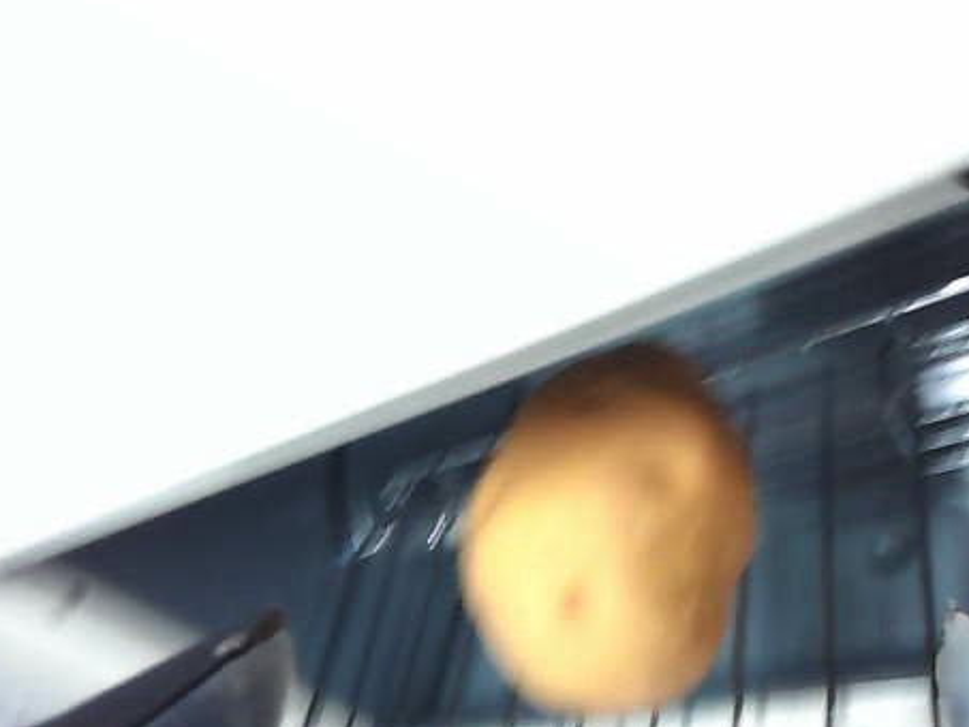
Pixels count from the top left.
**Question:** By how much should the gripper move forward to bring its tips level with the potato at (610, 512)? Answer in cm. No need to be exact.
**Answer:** 6 centimetres

